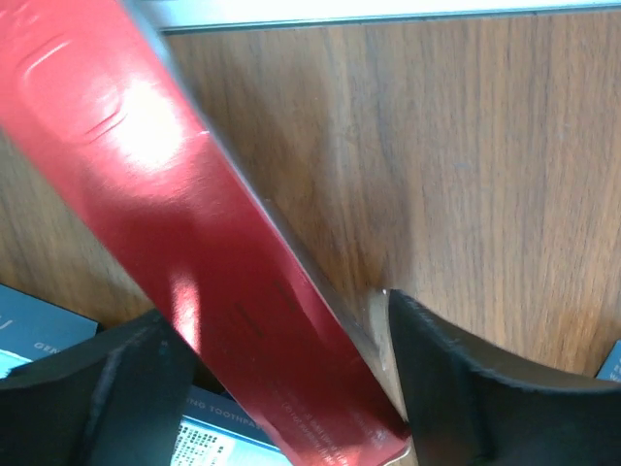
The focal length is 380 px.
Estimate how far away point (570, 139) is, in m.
0.146
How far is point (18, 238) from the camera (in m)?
0.137
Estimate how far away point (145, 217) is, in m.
0.090
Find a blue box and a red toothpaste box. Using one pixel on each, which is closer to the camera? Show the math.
Blue box: at (37, 329), depth ≈ 13.0 cm
Red toothpaste box: at (95, 109), depth ≈ 8.2 cm
Compare the depths: 8.2 < 13.0
Closer to the camera: red toothpaste box
